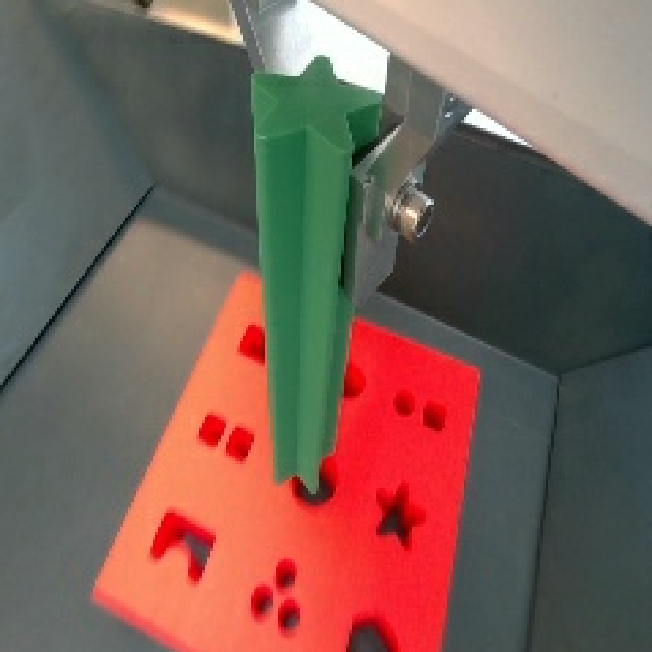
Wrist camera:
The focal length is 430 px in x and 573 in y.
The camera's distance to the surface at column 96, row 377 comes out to 41.1 cm.
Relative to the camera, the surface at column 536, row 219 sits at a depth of 36.3 cm.
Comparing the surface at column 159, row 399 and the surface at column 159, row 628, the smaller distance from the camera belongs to the surface at column 159, row 628.
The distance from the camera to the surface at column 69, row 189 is 45.9 cm.
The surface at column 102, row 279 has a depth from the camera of 46.3 cm.
